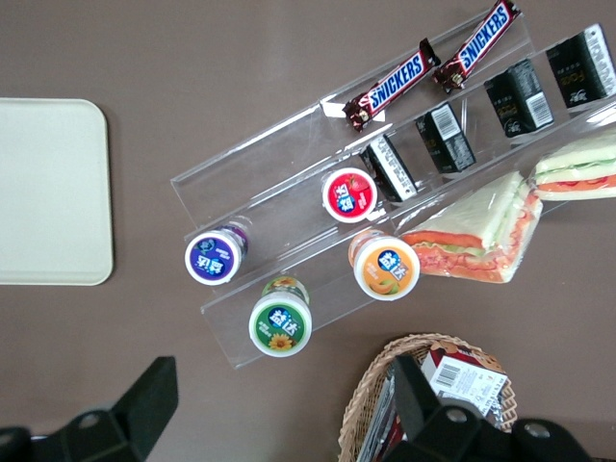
Query: How far off is the green label at (281, 327) from whoever took this picture?
A) 63.0 centimeters
B) 123.5 centimeters
C) 242.0 centimeters
D) 32.2 centimeters
Result: D
Query: How far left/right must the TCP travel to sit in line with the green label at (281, 327) (centimetres)?
Result: 1.8 centimeters left
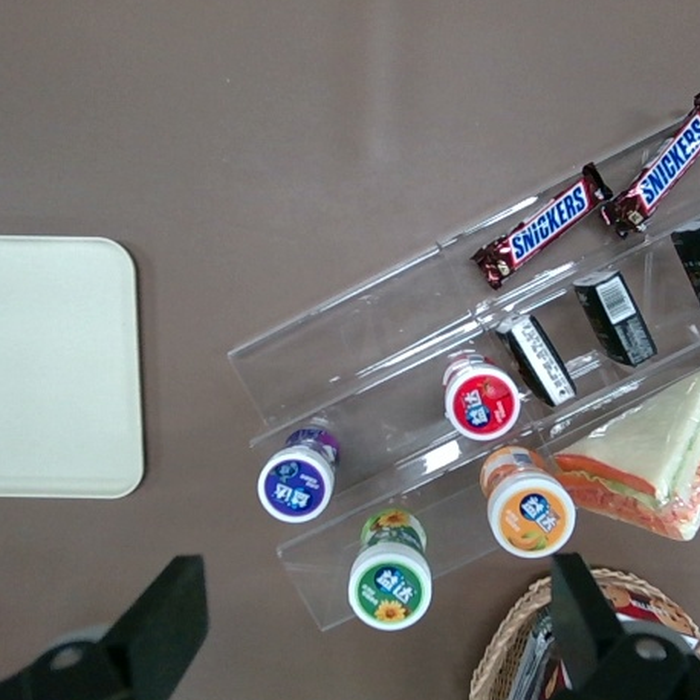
Query: How far off is the green label at (388, 592) from whoever took this picture?
A) 25.2 centimeters
B) 38.6 centimeters
C) 16.4 centimeters
D) 59.2 centimeters
Result: B
